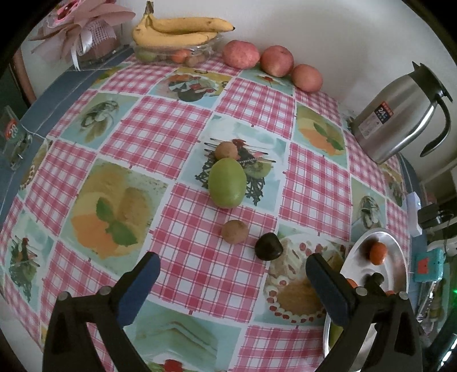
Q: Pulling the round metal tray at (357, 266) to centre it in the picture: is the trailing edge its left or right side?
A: Right.
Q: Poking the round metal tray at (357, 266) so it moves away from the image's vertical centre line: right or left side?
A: Left.
